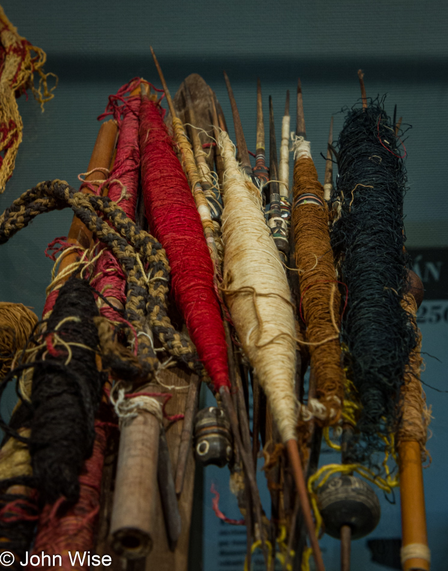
The physical width of the bamboo-colored shaft at (191, 172) comes out to 0.2 in.
Of the two, the wooden spindle shaft at (135, 487) and the pointed wooden stick at (273, 155), the farther is the pointed wooden stick.
Along the camera's viewing axis, the bamboo-colored shaft at (191, 172) is 18.1 in out.
The thin wooden rod at (238, 130) sits 20.4 in from the camera.
As the crow flies, the bamboo-colored shaft at (191, 172) to the thin wooden rod at (238, 130) is 2.9 in.
